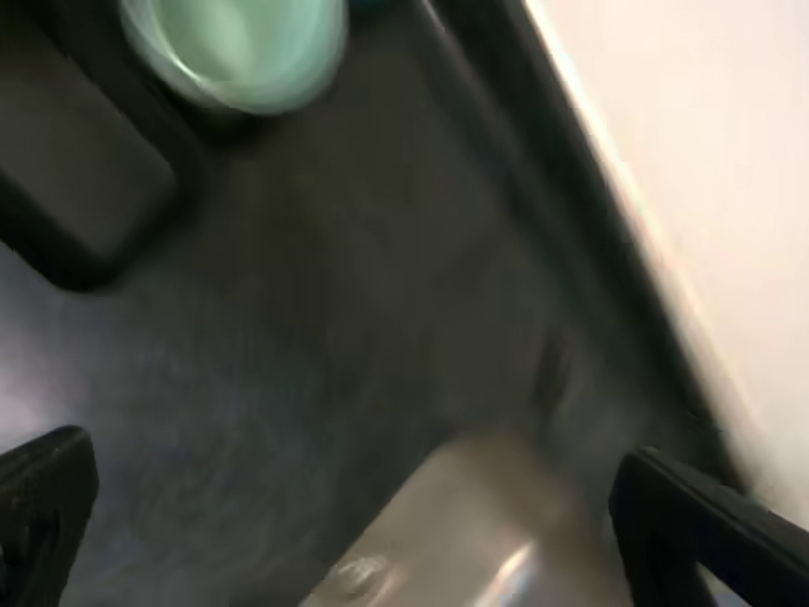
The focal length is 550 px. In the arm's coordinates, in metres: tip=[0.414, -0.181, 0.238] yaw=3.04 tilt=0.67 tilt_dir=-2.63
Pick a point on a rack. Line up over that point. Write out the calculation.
Rack: at (17, 161)
Going straight down, the gripper lands at: (121, 334)
Error right in the picture ≈ -0.044 m
Error up in the picture ≈ 0.084 m
Picture right, in the arm's axes = (cos(yaw), sin(yaw)) = (cos(3.04), sin(3.04)) = (-0.995, 0.101)
Picture up, in the arm's axes = (-sin(yaw), cos(yaw)) = (-0.101, -0.995)
Move = error right × picture right + error up × picture up = -0.044 × (-0.995, 0.101) + 0.084 × (-0.101, -0.995) = (0.035, -0.088) m
Target = tip + move = (0.414, -0.181) + (0.035, -0.088) = (0.449, -0.269) m
Distance to move = √(0.035² + (-0.088)²) = 0.095 m
Lined up before the move (within 0.02 m)? 0.095 ≥ 0.02, so no
